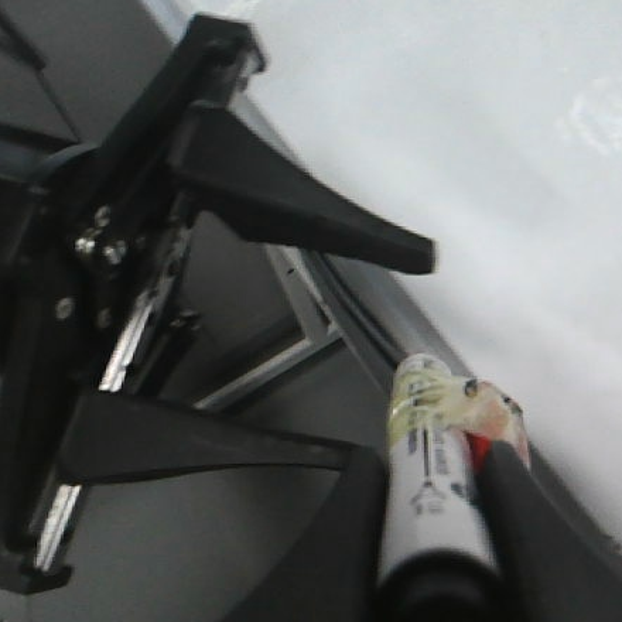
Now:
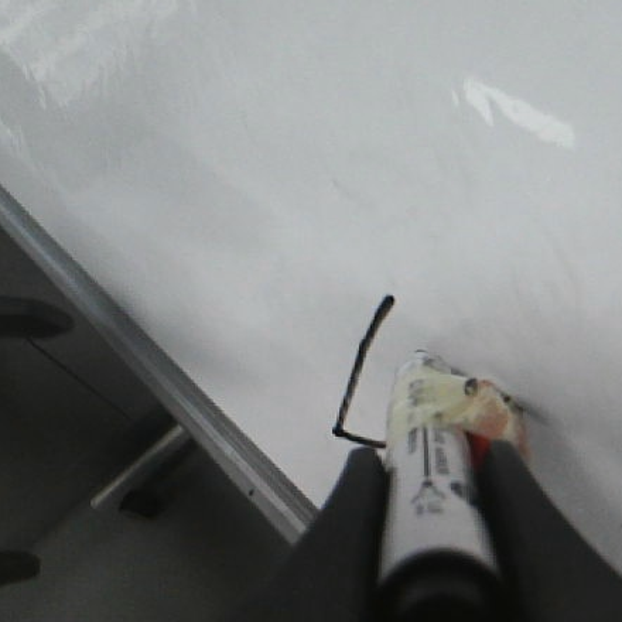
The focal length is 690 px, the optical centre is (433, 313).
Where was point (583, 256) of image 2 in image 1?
out of view
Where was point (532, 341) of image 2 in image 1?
out of view
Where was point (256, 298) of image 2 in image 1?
[500, 218]
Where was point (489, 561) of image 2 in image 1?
on the gripper
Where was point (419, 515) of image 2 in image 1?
moved
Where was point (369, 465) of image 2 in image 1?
on the gripper
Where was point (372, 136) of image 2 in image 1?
out of view
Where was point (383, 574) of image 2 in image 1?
on the gripper
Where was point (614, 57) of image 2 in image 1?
out of view
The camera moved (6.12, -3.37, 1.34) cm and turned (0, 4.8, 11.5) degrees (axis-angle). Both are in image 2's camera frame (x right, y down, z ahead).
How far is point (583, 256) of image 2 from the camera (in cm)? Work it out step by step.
Same point in image 1: out of view, so can't triangulate
Depth by eye: about 17.3 cm
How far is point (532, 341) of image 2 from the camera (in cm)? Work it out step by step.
Same point in image 1: out of view, so can't triangulate
Depth by eye: about 18.6 cm
